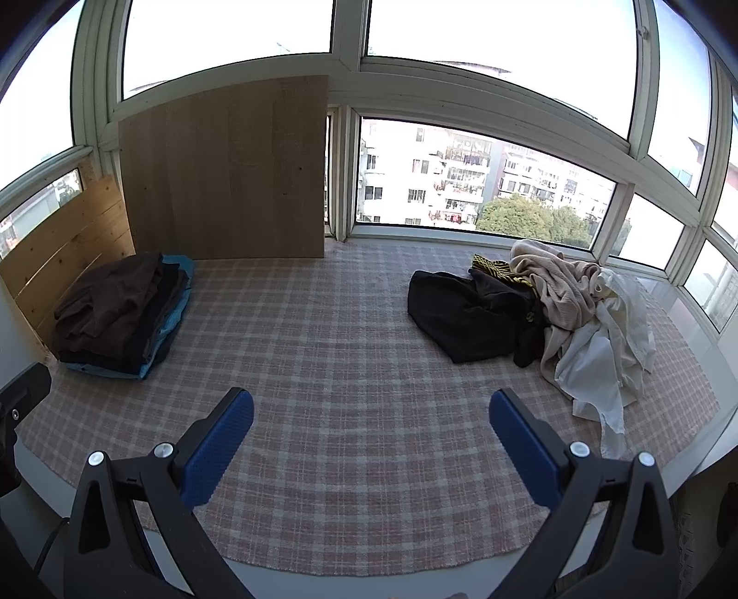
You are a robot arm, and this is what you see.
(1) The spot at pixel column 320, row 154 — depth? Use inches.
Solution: 19.6 in
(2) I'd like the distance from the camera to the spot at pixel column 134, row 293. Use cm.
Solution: 34.2 cm
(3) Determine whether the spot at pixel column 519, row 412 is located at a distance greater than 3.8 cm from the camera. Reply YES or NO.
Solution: YES
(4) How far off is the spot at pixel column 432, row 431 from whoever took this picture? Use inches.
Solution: 13.3 in
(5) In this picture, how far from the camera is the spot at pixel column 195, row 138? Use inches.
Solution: 17.4 in
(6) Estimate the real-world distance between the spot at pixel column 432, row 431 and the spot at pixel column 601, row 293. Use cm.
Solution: 39.2 cm
